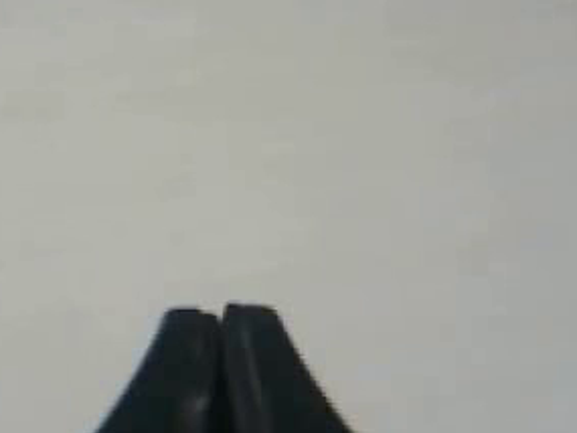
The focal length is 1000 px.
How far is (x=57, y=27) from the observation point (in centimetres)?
55.9

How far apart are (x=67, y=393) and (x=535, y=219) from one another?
210 millimetres

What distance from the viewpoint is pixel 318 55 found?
54.3 centimetres

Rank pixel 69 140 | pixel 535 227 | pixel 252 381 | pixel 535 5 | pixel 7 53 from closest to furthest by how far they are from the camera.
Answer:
pixel 252 381, pixel 535 227, pixel 69 140, pixel 7 53, pixel 535 5

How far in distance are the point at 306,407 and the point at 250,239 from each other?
1.076 ft

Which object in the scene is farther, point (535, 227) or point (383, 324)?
point (535, 227)

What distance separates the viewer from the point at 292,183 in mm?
452

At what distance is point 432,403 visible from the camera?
35.8cm

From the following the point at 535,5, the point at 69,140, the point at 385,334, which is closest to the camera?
the point at 385,334

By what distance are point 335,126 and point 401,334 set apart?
0.456 feet

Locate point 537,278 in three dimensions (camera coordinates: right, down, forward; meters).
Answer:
(0.098, 0.024, 0.409)

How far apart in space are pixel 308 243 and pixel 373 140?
8.4 cm

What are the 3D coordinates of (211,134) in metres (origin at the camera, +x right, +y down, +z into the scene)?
(-0.037, -0.040, 0.481)

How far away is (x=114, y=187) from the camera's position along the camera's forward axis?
1.462 ft

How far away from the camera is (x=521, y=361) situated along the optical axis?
0.38 m

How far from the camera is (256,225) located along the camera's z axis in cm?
42.8

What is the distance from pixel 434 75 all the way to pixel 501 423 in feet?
0.75

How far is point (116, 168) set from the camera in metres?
0.46

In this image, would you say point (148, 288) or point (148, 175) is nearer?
point (148, 288)

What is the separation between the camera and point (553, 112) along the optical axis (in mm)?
504

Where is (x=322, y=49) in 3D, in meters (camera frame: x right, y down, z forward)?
(0.019, -0.093, 0.549)

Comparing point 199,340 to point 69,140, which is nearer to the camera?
point 199,340

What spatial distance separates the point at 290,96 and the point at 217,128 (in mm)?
48
